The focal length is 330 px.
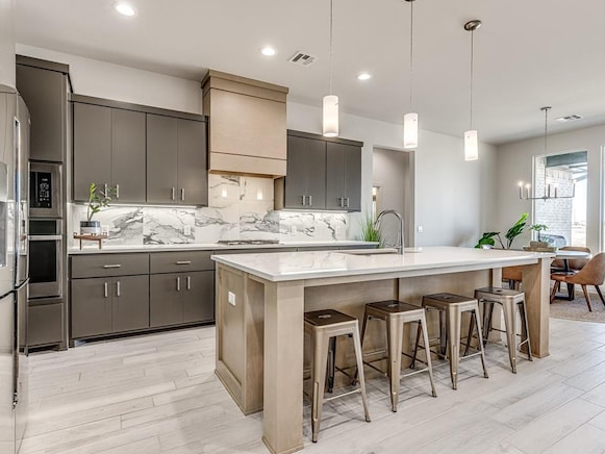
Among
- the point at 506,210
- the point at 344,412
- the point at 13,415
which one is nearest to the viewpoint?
the point at 13,415

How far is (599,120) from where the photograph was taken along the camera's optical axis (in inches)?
233

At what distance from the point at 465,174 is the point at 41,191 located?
7228mm

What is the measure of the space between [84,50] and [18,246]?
112 inches

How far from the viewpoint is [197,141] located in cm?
396

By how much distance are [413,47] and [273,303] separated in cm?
312

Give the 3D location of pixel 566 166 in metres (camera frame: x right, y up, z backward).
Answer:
(5.20, 1.19, -6.68)

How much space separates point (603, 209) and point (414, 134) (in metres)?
5.58

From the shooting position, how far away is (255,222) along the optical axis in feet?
15.6

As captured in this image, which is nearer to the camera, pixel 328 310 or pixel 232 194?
pixel 328 310

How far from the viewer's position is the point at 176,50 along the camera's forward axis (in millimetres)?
3487

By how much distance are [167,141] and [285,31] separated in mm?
1768

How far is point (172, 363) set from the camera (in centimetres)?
280

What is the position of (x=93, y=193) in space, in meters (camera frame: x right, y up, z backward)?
(-2.17, 0.35, -3.38)

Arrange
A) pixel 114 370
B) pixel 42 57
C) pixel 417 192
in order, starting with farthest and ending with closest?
pixel 417 192 > pixel 42 57 > pixel 114 370

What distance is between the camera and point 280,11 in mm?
2852

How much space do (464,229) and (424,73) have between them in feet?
13.6

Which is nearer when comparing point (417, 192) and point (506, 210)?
point (417, 192)

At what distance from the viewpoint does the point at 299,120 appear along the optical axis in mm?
5086

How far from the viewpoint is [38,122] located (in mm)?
2934

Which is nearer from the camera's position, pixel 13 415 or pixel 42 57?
pixel 13 415

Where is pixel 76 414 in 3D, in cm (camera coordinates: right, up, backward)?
(-141, -117, -203)

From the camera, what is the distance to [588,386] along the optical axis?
8.16 ft
